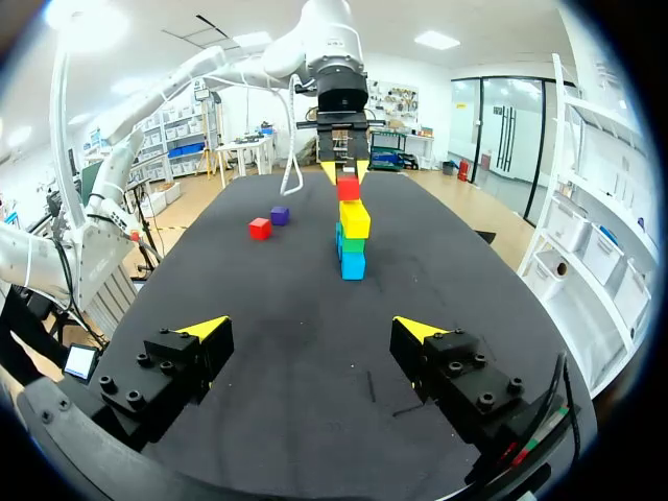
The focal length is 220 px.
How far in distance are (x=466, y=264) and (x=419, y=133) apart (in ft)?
16.03

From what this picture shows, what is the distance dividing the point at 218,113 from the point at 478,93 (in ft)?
17.49

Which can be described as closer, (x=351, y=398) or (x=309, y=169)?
(x=351, y=398)

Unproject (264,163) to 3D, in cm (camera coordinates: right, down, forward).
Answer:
(-81.1, -117.6, 304.3)

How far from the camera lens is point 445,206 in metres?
0.56

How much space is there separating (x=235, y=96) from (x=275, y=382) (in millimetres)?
4796

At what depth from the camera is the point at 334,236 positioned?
1.369 feet

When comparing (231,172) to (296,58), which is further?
(231,172)

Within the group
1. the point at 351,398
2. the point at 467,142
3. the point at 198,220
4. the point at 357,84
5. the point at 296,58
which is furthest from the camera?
the point at 467,142

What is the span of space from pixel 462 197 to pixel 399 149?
5.929 feet

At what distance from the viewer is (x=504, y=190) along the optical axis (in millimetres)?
2891

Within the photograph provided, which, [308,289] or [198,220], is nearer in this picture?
[308,289]

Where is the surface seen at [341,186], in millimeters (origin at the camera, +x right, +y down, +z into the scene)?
(32, -81, 306)

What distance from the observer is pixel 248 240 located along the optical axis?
1.324 feet

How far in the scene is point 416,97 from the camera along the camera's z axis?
3.66 meters

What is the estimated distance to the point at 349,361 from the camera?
0.667 ft

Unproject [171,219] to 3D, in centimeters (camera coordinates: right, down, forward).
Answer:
(-183.7, -29.0, 229.2)

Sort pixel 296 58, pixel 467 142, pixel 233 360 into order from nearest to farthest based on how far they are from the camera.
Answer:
pixel 233 360 < pixel 296 58 < pixel 467 142

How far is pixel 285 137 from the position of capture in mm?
3984

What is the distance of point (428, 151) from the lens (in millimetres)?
4265

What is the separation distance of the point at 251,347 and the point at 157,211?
3169 millimetres

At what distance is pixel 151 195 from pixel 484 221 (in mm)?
4586

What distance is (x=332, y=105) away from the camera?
0.27 meters
